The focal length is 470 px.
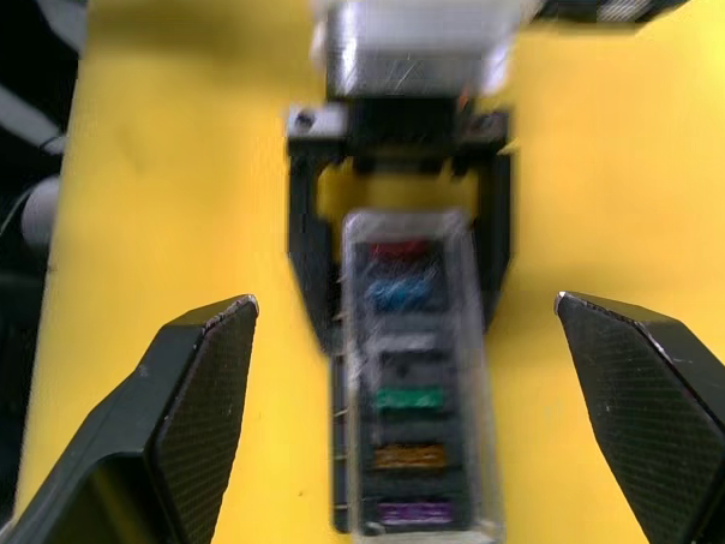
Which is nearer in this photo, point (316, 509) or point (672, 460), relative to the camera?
point (672, 460)

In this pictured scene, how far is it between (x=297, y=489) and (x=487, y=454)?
0.215ft

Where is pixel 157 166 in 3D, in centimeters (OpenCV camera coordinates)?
(-9.0, -4.6, 20.6)

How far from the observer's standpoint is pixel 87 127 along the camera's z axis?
21.4 cm

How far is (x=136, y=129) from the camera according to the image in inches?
8.37

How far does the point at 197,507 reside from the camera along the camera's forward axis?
0.07m

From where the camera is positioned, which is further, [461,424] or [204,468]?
[461,424]

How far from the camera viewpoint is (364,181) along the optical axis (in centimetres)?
19.8

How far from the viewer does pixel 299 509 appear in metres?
0.16

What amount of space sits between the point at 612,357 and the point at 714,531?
28 millimetres

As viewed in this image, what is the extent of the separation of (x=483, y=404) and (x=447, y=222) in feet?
0.19

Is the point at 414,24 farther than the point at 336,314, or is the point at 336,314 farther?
the point at 336,314

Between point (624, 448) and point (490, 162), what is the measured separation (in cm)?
11.6

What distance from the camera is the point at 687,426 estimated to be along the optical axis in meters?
0.06

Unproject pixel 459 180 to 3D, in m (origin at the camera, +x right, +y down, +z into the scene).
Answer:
(0.040, -0.037, 0.192)

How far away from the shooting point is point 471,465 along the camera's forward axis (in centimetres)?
13.8

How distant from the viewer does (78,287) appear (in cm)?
19.0

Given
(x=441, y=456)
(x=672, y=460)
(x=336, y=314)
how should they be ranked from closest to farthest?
(x=672, y=460) → (x=441, y=456) → (x=336, y=314)

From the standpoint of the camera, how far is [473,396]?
0.464 ft

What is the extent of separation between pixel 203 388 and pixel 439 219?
101mm

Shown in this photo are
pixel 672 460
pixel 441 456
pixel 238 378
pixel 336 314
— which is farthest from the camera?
pixel 336 314

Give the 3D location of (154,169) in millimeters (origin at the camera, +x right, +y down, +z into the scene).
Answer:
(-92, -45, 205)

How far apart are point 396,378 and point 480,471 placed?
0.04 metres
